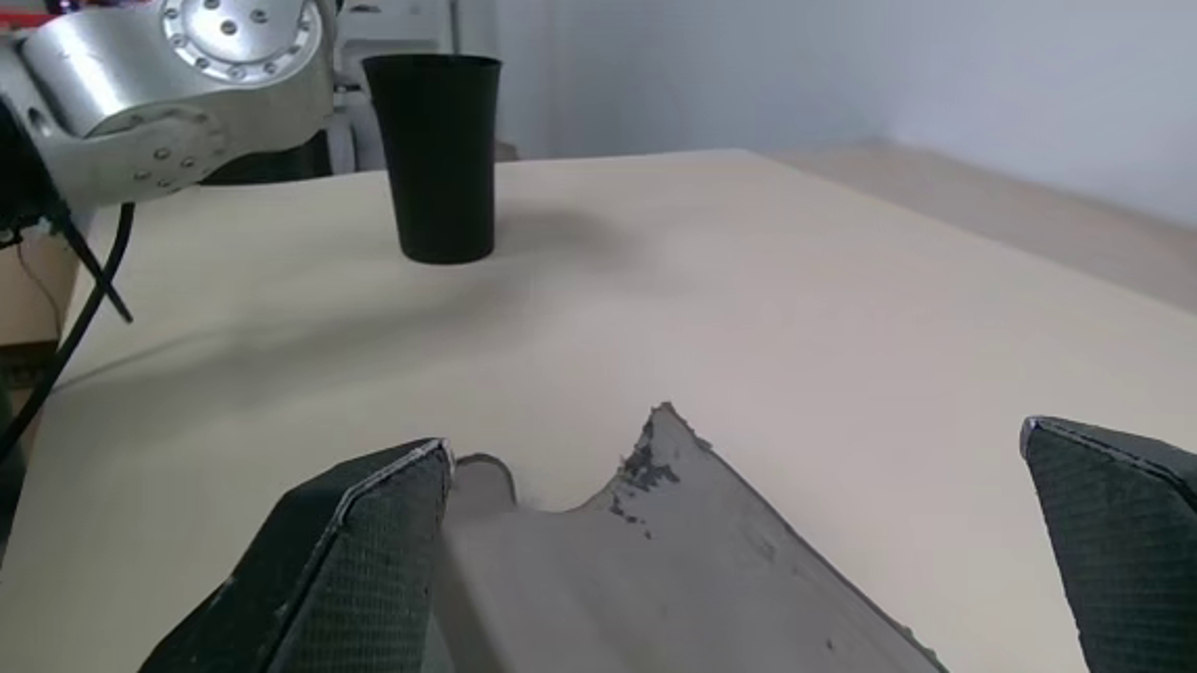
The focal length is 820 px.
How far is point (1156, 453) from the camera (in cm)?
8.0
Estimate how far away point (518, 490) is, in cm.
29.8
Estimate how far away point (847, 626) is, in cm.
20.4
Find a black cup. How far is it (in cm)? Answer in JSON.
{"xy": [443, 221], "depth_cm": 51.0}
